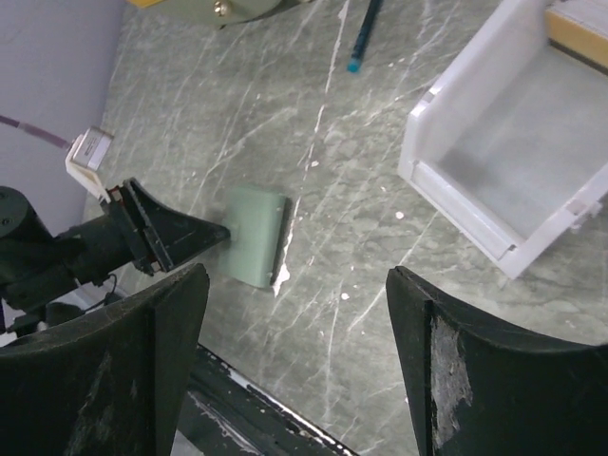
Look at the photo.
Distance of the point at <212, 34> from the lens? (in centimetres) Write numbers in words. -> Fifty-two centimetres.
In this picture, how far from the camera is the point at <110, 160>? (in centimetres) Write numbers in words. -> Sixty-six centimetres.
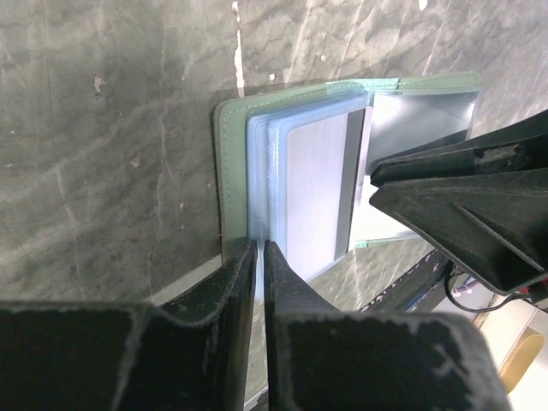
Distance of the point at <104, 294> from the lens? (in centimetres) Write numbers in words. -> Twelve centimetres.
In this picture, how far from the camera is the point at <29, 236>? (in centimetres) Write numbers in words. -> Ten centimetres.
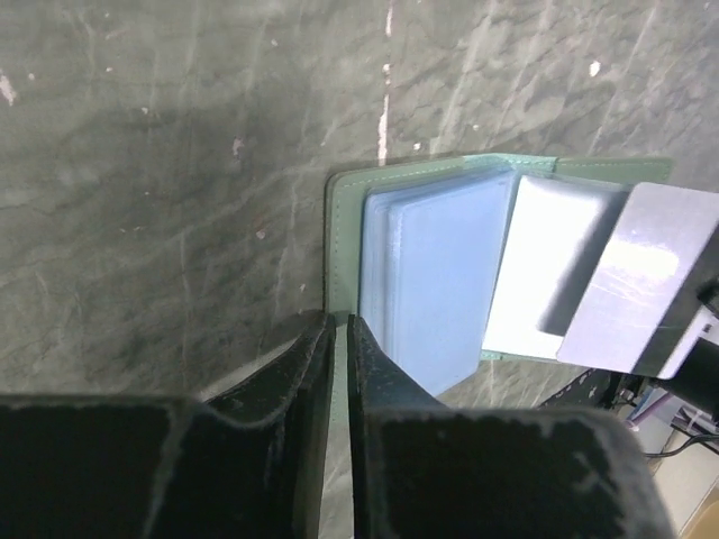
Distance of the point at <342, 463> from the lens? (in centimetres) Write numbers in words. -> Twenty centimetres.
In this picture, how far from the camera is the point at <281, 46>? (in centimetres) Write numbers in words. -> Eleven centimetres.
